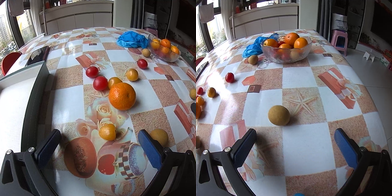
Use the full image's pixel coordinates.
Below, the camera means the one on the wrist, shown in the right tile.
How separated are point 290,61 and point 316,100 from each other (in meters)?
0.108

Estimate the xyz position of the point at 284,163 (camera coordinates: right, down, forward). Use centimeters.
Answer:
(-1.2, 7.7, 9.0)

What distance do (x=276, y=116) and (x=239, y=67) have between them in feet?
0.652

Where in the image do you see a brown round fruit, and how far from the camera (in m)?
(279,115), 0.104 m

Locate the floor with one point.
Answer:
(380,72)

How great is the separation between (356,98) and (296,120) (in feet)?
0.367

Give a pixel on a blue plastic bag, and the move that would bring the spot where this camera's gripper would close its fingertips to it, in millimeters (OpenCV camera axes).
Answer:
(254, 46), offset (-126, -203, 109)

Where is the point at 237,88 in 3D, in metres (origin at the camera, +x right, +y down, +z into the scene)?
(-0.114, -0.020, 0.163)

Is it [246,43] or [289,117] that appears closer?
[289,117]

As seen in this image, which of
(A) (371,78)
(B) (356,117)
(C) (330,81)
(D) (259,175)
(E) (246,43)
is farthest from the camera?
(A) (371,78)

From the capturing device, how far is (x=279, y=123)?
0.349 feet

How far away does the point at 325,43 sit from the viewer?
287 mm

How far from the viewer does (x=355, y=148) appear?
0.199 feet

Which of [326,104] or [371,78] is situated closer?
[326,104]

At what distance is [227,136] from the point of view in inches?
4.12

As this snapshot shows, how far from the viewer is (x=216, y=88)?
170mm

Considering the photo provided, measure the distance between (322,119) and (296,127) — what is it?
0.128ft

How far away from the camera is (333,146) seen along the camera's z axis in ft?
0.324

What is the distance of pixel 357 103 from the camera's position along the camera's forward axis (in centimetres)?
13.3

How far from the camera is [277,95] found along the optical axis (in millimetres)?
151
